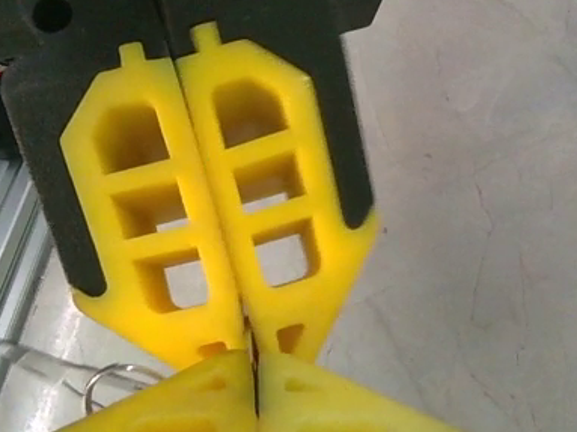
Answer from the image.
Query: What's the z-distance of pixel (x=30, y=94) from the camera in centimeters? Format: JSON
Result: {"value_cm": 8.7}
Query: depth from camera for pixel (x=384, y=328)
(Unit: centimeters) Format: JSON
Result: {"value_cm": 29.9}
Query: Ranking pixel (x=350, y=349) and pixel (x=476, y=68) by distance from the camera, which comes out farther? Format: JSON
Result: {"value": "pixel (x=476, y=68)"}
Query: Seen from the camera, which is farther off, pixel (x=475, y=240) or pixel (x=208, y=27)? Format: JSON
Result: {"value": "pixel (x=475, y=240)"}
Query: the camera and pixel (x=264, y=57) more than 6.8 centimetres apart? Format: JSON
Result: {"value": true}
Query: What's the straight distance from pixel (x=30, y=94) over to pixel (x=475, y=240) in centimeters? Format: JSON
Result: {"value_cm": 28.1}
